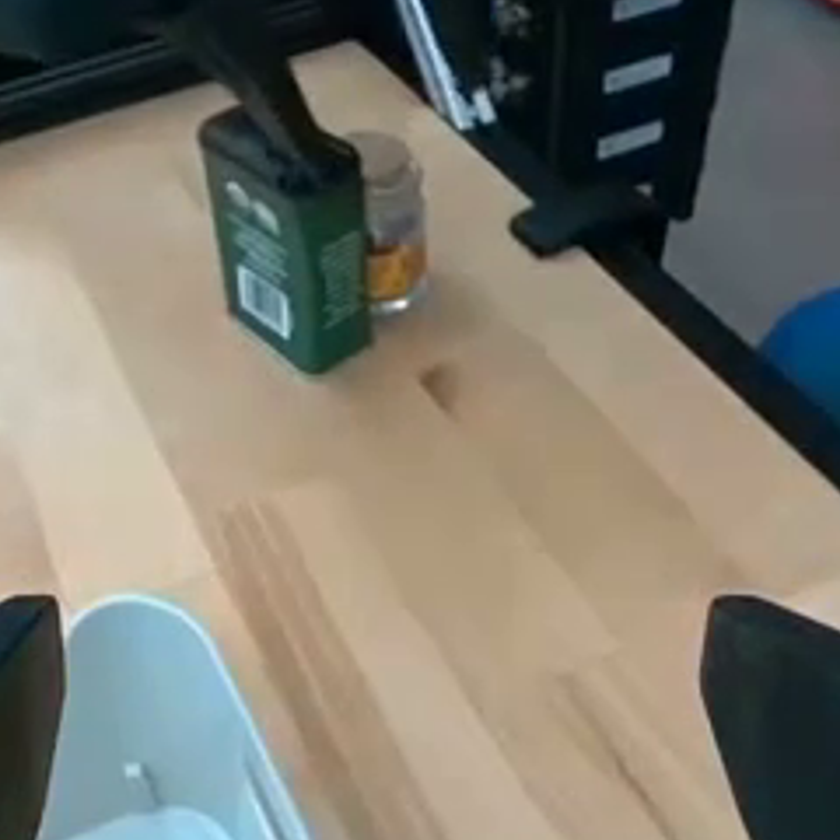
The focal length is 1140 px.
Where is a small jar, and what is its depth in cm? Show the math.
Location: (386, 159)
Edges: (384, 134), (403, 308)
Apparent size = sqrt((403 - 384)^2 + (308 - 134)^2) = 175 px
True size: about 6.4 cm
Distance = focal length * true size / apparent size = 1140 * 6.4 / 175 = 41.7 cm
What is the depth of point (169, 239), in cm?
48.3
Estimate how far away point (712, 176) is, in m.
1.848
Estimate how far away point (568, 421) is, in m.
0.383
